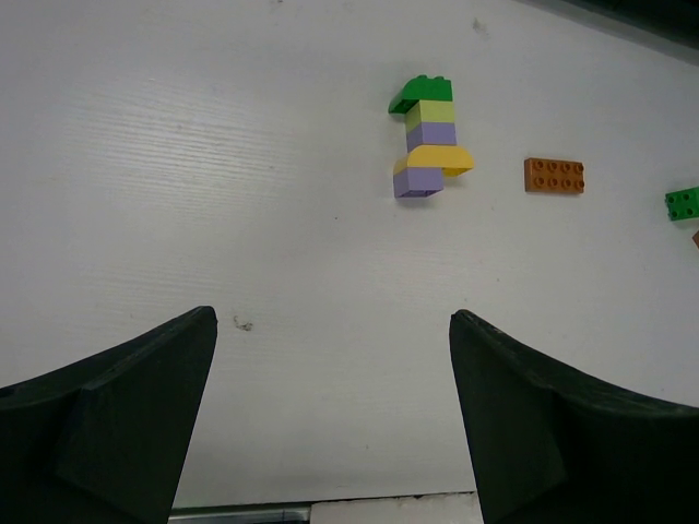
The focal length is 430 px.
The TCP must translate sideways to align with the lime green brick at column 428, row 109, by 7cm to the right.
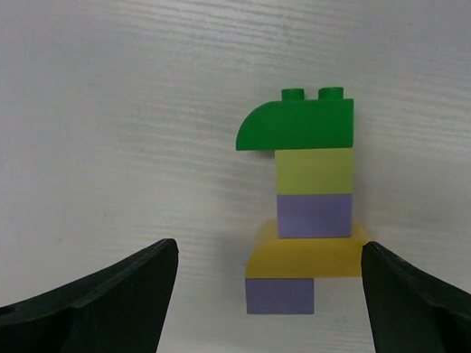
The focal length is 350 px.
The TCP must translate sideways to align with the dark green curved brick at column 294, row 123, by 1cm to the right.
